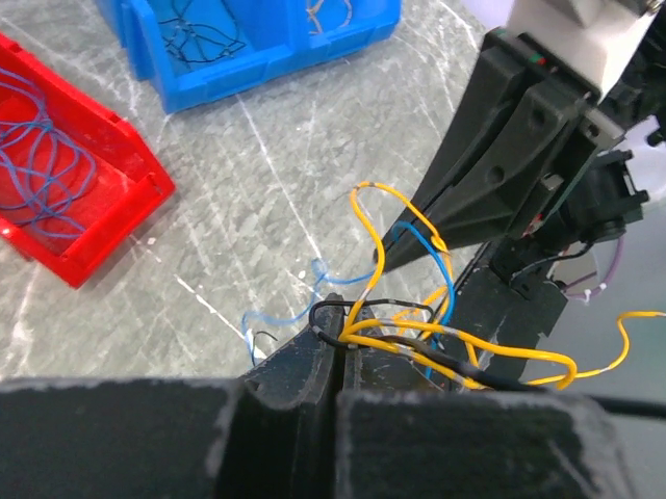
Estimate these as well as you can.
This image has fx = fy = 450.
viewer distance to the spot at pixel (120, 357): 38 centimetres.
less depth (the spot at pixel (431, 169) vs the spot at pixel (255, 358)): The spot at pixel (431, 169).
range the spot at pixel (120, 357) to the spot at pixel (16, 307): 9 centimetres.
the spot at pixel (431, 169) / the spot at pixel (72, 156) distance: 35 centimetres.
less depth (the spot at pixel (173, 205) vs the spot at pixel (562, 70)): The spot at pixel (562, 70).
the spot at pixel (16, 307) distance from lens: 37 centimetres.
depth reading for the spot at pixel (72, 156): 42 centimetres.
